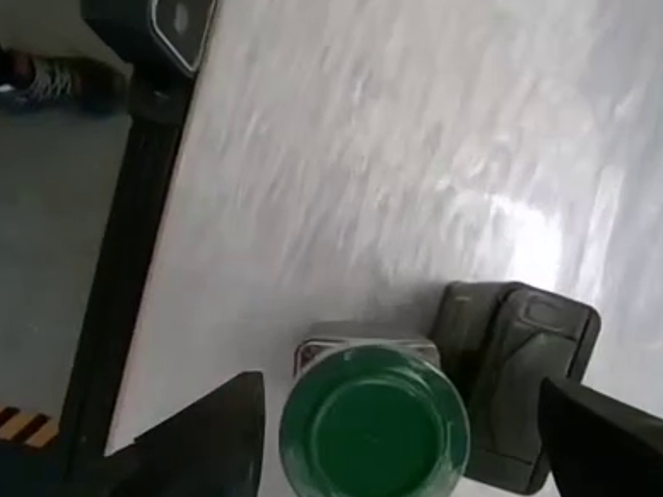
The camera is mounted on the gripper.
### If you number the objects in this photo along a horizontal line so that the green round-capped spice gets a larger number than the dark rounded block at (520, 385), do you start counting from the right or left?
right

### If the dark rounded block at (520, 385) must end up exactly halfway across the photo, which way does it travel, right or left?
left

